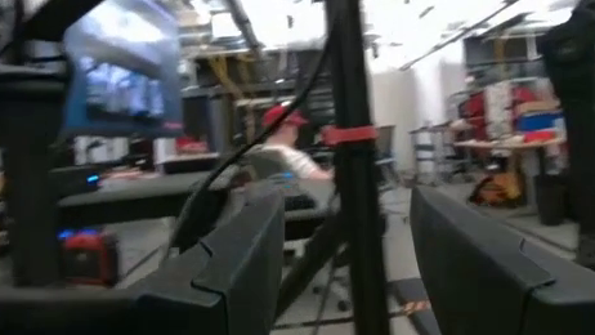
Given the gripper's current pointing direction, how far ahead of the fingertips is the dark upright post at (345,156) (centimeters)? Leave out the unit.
30.0
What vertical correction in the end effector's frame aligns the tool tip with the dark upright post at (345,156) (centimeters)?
11.5 down
